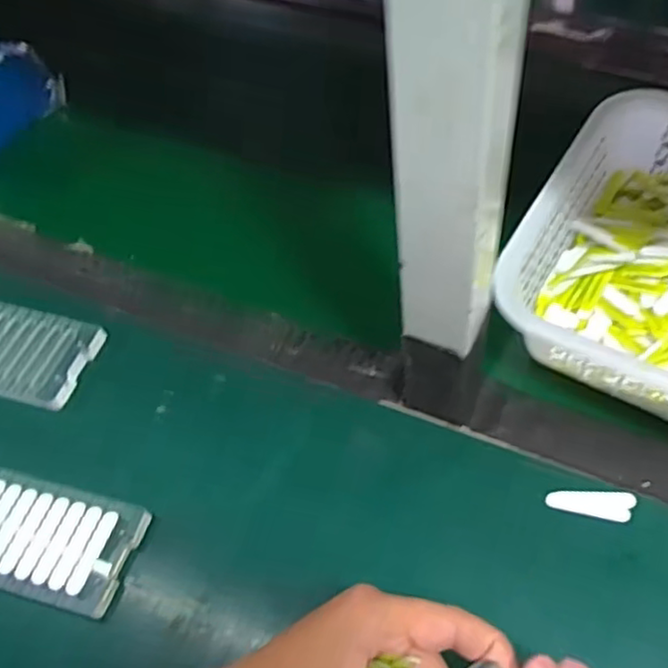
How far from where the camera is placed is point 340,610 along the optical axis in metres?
0.31

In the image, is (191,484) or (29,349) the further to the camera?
(29,349)

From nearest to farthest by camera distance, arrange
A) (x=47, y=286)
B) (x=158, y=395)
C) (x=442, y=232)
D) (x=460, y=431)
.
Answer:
(x=442, y=232) < (x=460, y=431) < (x=158, y=395) < (x=47, y=286)

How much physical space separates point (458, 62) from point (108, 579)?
0.36 m

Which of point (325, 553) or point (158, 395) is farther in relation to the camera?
point (158, 395)

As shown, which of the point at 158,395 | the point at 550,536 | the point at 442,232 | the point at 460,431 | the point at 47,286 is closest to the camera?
the point at 442,232

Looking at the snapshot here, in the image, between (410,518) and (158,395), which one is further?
(158,395)

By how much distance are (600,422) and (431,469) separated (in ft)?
0.40

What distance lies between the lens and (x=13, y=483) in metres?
0.47

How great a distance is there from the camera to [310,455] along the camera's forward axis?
1.493 feet

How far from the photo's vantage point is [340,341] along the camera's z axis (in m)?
0.51

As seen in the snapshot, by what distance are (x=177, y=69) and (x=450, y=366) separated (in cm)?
159.8

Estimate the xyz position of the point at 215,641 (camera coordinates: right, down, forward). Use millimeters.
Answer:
(-67, 184, 405)

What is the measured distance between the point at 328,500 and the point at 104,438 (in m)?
0.17

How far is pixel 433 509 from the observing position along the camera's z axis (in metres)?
0.43

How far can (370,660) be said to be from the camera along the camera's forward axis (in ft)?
0.95

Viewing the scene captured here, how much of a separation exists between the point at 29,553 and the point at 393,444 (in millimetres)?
236

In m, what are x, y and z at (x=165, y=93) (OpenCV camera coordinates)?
(-0.411, -0.604, 1.778)

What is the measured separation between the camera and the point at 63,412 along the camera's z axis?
0.51 metres

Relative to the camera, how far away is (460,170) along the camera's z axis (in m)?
0.28

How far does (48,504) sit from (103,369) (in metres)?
0.11

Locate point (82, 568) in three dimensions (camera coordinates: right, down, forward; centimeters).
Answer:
(-15.0, 14.5, 43.0)

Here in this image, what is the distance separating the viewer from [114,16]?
5.214 feet
